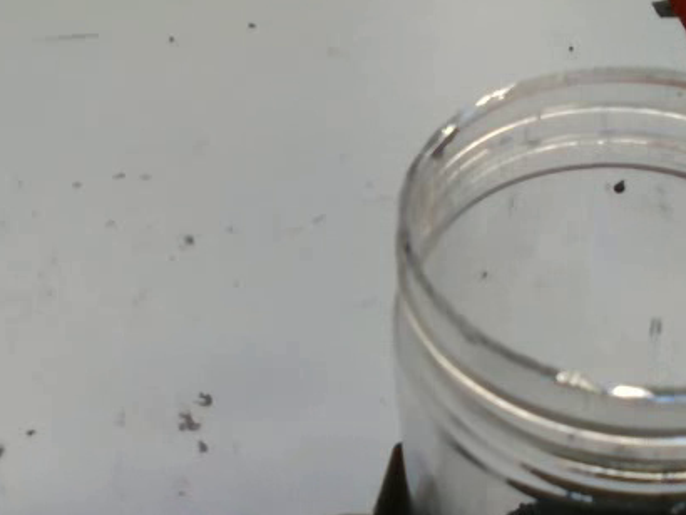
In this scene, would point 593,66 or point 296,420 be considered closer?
point 296,420

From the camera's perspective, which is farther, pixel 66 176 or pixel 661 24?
pixel 661 24

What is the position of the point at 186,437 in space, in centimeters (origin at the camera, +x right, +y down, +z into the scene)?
(-5.3, 6.1, 34.1)

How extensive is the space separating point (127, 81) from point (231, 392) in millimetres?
206

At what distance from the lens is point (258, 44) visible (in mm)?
515

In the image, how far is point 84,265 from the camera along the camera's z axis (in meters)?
0.41

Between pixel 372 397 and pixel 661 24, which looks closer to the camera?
pixel 372 397

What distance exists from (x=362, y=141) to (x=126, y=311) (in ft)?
0.44

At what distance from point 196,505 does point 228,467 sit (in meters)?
0.02

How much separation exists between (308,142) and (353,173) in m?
0.03

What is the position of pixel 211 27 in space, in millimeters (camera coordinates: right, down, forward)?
(-67, -117, 528)

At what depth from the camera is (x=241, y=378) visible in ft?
1.17

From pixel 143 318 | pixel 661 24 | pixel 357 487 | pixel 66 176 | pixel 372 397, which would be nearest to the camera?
pixel 357 487

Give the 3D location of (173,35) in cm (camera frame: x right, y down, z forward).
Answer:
(-8.6, -11.2, 52.5)

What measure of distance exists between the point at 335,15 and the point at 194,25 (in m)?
0.07

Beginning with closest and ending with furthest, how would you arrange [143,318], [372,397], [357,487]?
[357,487]
[372,397]
[143,318]

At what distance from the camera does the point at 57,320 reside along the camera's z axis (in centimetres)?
38.5

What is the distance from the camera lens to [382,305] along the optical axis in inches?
14.89

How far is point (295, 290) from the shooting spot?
0.39 metres

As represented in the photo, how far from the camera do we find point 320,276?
392 millimetres

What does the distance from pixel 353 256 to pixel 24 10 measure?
264 millimetres

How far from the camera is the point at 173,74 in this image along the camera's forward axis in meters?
0.50

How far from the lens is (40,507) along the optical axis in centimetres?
32.5
